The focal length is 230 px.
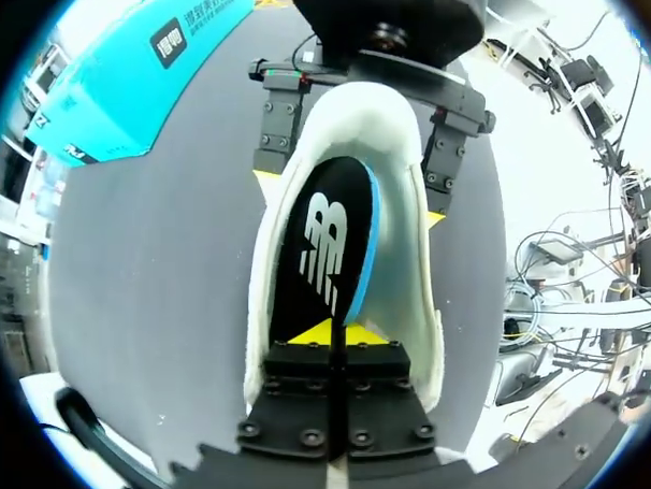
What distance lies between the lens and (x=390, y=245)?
111mm

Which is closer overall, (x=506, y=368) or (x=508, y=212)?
(x=506, y=368)

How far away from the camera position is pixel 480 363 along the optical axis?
0.537 feet

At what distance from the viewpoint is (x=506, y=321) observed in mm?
739

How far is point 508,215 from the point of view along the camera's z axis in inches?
40.21

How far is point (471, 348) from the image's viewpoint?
166 millimetres

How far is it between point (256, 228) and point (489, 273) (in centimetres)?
22.1

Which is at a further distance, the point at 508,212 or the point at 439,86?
the point at 508,212

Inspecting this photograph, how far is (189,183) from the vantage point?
0.608 ft

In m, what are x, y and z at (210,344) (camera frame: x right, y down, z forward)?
(-0.099, 0.085, 0.162)

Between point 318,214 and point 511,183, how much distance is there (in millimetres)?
1585

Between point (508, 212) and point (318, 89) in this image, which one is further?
point (508, 212)

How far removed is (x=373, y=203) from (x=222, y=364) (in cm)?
17.4

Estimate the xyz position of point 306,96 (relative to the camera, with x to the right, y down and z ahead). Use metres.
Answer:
(-0.022, -0.158, 0.205)

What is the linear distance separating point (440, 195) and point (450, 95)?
5.9 centimetres

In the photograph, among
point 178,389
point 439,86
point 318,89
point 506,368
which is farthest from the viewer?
point 506,368

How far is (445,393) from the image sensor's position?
158 mm

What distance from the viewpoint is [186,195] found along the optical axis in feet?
0.601

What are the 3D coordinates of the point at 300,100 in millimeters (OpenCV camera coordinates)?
(-15, -82, 111)

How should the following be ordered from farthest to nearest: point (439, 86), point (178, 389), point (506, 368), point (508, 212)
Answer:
point (508, 212)
point (506, 368)
point (178, 389)
point (439, 86)

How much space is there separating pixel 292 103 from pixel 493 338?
26.5 centimetres

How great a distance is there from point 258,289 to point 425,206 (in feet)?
0.274

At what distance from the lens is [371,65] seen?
0.085 meters
